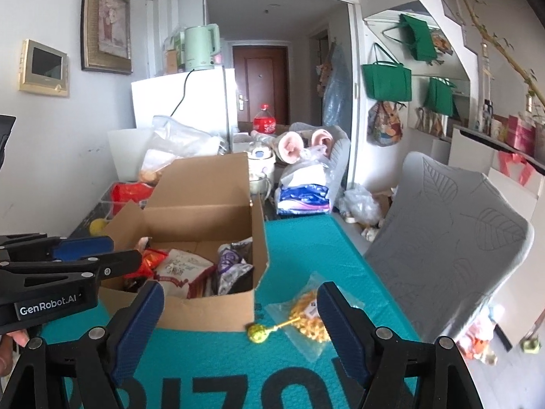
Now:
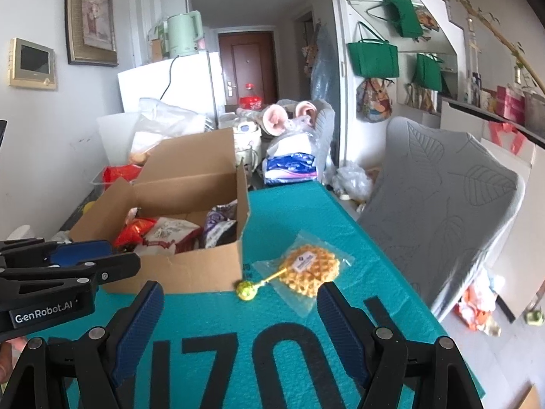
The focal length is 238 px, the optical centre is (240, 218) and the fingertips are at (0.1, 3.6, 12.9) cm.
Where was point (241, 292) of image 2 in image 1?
[253, 335]
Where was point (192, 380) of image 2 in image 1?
out of view
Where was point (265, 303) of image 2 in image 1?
[275, 346]
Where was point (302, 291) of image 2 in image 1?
[312, 336]
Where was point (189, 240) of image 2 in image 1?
[202, 279]
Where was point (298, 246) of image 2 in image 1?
[310, 290]
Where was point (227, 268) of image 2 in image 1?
[240, 311]
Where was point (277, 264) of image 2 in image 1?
[289, 308]
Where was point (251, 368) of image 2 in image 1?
out of view
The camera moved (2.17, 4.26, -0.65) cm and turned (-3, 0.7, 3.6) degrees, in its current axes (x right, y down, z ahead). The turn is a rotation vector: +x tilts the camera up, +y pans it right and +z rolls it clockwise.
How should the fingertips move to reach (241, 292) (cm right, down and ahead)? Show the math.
Match in image 1: (253, 335)
Lens distortion: too large to triangulate
Depth by eye ≈ 30.5 cm
Right of the camera ≈ 0.1 cm
Down from the camera ≈ 9.8 cm
From the fingertips = (right, down, depth) - fingertips = (0.1, 9.8, 30.5) - (0.1, 3.6, 12.9) = (0.0, 6.2, 17.6) cm
Would closing now pinch that exact spot? no
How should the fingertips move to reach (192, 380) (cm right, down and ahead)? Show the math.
Match in image 1: out of view, so can't triangulate
Depth by eye ≈ 21.8 cm
Right of the camera ≈ -5.4 cm
Down from the camera ≈ 18.1 cm
From the fingertips = (right, down, depth) - fingertips = (-5.4, 18.1, 21.8) - (0.1, 3.6, 12.9) = (-5.5, 14.5, 8.9) cm
Would closing now pinch that exact spot? no
